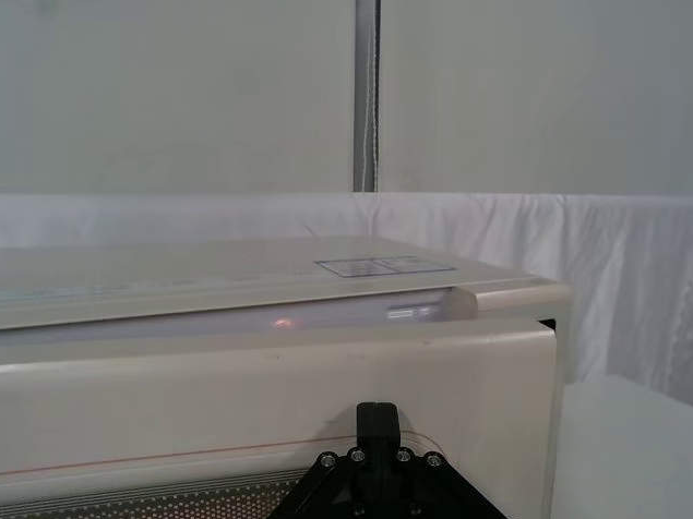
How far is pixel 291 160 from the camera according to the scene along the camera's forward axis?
77.2cm

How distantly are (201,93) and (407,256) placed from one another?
0.510m

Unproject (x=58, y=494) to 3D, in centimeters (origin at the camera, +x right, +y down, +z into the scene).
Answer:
(-10.8, 8.9, 16.2)

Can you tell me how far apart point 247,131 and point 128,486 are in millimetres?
656

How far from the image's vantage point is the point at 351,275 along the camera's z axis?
0.975ft

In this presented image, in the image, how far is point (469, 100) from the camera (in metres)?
0.862

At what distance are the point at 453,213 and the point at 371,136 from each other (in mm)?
263

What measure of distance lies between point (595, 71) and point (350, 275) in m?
0.937

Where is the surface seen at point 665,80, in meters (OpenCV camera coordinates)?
(0.740, -0.418, 0.993)

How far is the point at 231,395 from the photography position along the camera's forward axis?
0.559 ft

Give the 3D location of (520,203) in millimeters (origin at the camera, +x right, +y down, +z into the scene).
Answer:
(280, -91, 694)

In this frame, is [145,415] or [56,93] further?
[56,93]

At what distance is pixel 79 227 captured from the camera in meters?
0.458

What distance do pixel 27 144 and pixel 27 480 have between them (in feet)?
2.073

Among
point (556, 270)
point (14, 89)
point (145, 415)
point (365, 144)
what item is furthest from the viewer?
point (365, 144)

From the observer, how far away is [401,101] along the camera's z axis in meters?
0.820

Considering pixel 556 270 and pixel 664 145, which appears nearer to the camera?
pixel 556 270

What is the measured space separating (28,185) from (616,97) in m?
1.150

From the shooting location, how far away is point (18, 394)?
0.159 m

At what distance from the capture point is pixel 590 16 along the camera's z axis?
2.972 ft

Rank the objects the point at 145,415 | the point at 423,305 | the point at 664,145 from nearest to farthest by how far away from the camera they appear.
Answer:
the point at 145,415 → the point at 423,305 → the point at 664,145

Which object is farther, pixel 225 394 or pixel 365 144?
pixel 365 144

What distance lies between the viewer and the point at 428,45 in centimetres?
81.7
